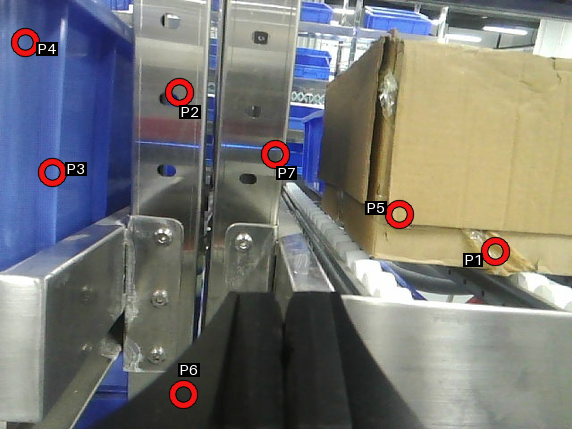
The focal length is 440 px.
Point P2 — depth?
288mm
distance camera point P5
386mm
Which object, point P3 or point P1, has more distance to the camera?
point P1
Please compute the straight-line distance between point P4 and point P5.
301mm
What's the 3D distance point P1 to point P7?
232mm
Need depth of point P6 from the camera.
72mm
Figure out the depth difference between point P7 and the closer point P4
84mm
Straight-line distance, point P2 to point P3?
92mm
